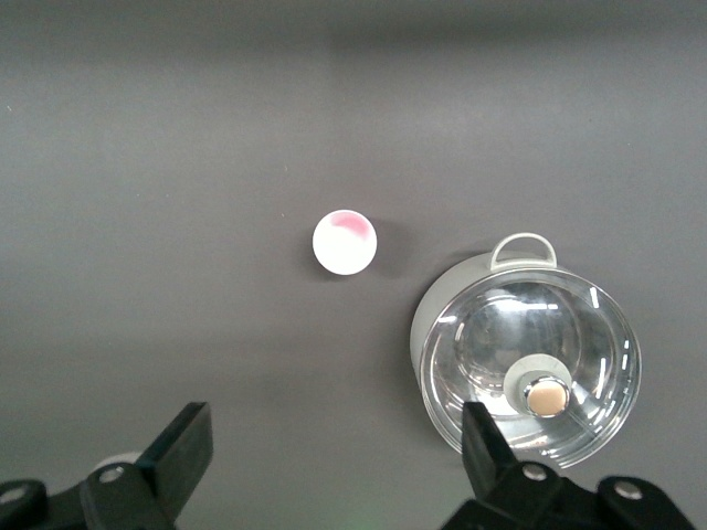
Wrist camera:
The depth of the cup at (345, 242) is 54.8 centimetres.
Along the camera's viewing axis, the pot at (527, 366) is 43.5 centimetres out.
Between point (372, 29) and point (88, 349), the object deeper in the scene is point (88, 349).
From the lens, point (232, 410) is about 63.6 centimetres away.
